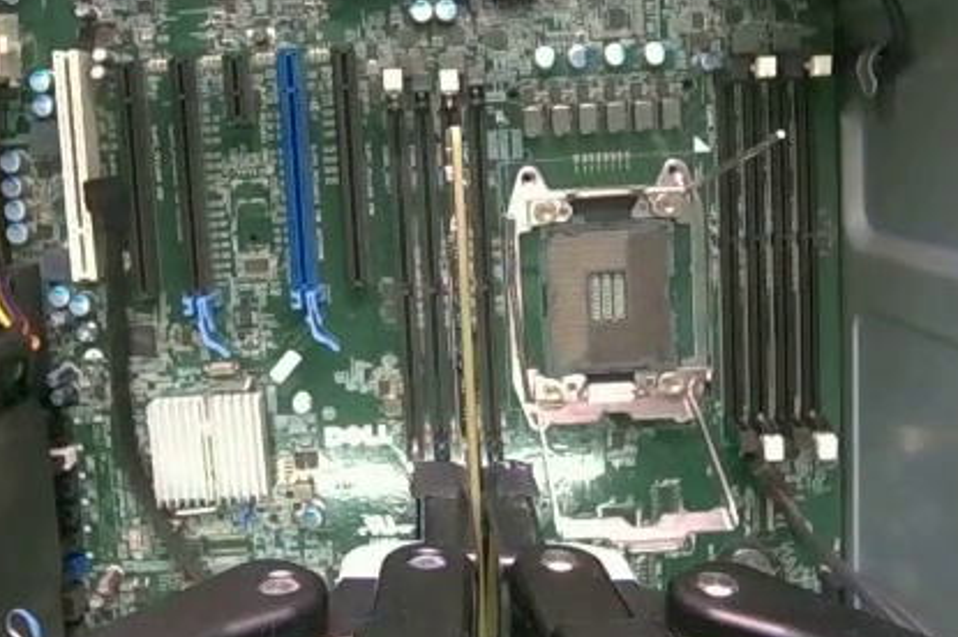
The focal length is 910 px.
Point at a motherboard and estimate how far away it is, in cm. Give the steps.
Location: (555, 100)
Edges: (21, 259), (835, 212)
Size in the image = √((835 − 21)² + (259 − 212)²) = 815 px
Actual size ≈ 31.6 cm
Distance = focal length × actual size / size in the image = 910 × 31.6 / 815 = 35.3 cm
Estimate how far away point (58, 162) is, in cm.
34.8
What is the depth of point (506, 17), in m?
0.345
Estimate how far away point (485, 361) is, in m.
0.354
